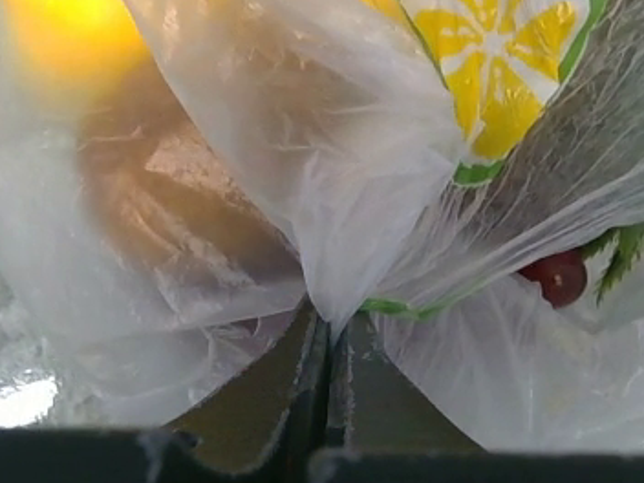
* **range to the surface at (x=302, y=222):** 14 centimetres
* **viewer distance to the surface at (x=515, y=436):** 26 centimetres
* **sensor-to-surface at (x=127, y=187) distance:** 22 centimetres
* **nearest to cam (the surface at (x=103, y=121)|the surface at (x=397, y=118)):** The surface at (x=397, y=118)
